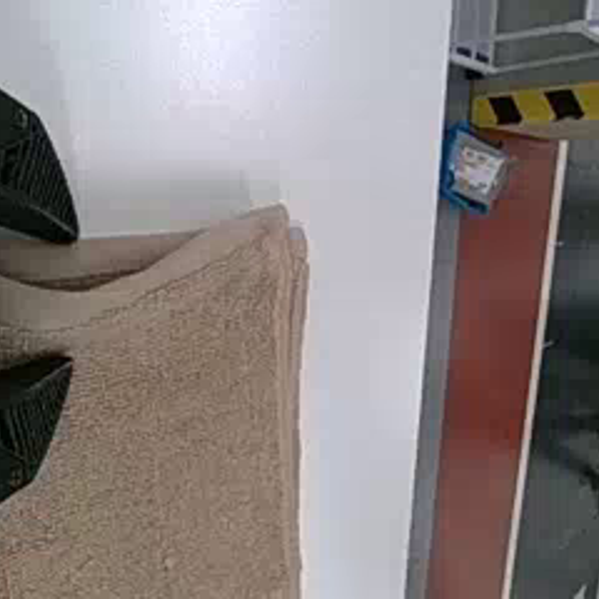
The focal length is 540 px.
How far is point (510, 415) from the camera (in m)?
2.62
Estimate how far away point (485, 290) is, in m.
2.22
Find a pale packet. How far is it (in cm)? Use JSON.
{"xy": [477, 170], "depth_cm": 178.5}
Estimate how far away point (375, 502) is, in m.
0.38
